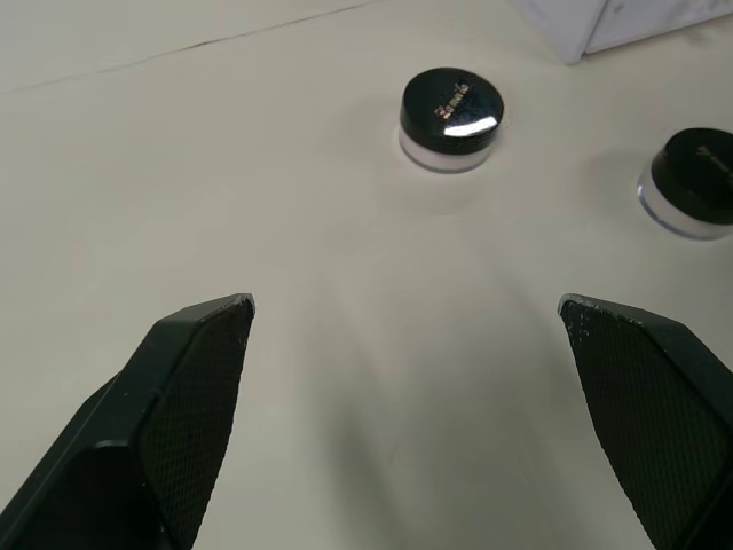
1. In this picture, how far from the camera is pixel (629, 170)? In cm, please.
23.5
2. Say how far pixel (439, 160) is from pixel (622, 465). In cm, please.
18.2
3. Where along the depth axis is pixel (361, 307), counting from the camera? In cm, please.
19.8
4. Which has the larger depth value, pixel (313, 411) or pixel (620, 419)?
pixel (313, 411)
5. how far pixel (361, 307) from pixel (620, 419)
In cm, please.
12.9
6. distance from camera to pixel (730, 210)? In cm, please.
20.2
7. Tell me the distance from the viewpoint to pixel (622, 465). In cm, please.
7.6
